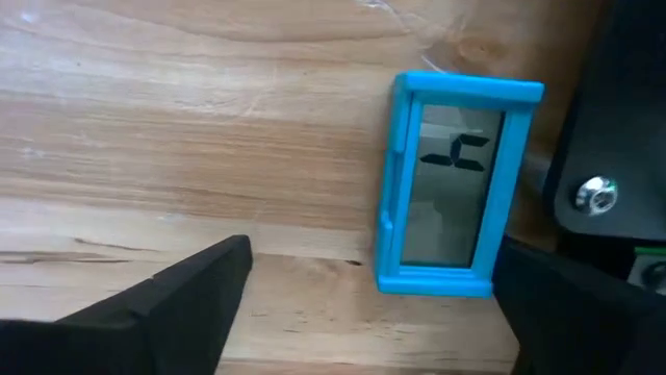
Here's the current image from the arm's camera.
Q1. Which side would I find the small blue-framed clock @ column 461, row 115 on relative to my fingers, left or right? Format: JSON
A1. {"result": "right"}

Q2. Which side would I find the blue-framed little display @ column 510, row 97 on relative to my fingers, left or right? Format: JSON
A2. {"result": "right"}

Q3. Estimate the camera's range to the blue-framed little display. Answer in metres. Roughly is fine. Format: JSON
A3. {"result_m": 0.09}

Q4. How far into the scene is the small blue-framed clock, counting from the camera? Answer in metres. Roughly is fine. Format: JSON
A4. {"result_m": 0.09}

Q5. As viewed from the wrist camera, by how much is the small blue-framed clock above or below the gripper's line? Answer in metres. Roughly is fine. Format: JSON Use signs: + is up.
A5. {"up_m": 0.04}

